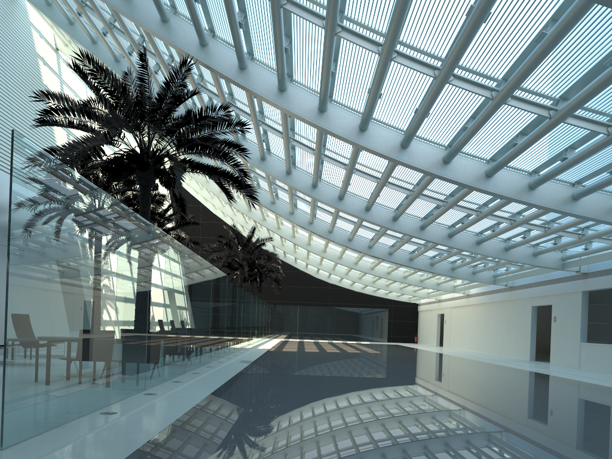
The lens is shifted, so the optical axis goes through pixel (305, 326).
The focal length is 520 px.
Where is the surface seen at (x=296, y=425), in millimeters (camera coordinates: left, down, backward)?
(115, 1151, -6075)

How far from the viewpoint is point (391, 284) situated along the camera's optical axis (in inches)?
1330

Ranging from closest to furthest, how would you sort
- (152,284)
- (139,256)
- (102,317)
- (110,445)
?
(110,445), (102,317), (139,256), (152,284)

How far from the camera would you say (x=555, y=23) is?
6.55 m

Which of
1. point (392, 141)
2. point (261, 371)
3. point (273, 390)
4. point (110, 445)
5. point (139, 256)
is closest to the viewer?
point (110, 445)

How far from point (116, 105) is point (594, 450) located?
9912mm

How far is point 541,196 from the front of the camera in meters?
11.1

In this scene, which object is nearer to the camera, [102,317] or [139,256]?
[102,317]

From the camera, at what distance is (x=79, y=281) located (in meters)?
5.67

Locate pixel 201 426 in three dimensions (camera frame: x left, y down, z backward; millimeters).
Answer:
(1168, 1113, -5800)

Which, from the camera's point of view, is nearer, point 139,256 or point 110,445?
point 110,445

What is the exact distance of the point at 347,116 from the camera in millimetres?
11081

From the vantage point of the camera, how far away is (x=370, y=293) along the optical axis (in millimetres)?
41539

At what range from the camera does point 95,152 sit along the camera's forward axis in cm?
1009

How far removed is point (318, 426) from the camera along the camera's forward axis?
19.9 feet

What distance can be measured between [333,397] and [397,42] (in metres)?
5.73

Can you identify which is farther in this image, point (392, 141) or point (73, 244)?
point (392, 141)

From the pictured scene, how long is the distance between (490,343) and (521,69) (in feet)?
66.4

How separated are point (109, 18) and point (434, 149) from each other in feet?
32.0

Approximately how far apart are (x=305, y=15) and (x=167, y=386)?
251 inches

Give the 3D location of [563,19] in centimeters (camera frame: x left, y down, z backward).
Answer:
(-297, -354, -601)

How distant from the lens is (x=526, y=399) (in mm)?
9228

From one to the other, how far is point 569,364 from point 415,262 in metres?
7.86
